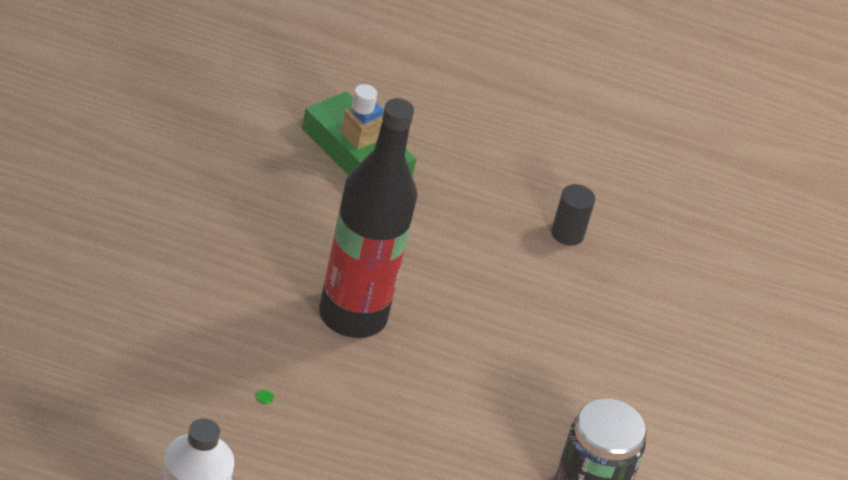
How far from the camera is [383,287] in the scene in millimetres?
2850

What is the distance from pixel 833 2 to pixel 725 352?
2.185 ft

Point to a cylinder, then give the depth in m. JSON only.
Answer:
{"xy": [573, 214], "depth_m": 3.020}

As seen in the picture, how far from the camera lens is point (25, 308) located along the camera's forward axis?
2845 mm

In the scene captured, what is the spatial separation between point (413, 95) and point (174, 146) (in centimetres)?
30.6

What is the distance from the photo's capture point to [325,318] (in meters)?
2.899

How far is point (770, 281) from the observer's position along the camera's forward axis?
3069 millimetres

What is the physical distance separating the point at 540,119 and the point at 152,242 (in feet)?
1.710

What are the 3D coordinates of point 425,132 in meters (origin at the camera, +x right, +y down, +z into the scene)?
(0.002, -0.125, 3.146)

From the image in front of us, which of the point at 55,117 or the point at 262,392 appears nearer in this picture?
the point at 262,392

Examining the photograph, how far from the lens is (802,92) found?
3.315 metres

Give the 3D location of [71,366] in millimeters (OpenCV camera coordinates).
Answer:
(-364, 131, 2799)

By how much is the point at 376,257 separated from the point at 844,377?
1.826ft

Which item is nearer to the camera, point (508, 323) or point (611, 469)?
point (611, 469)

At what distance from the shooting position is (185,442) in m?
2.594

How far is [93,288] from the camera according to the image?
2882mm

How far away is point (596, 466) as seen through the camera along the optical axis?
2.717 meters

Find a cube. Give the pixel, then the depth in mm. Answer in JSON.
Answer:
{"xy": [360, 130], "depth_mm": 3038}
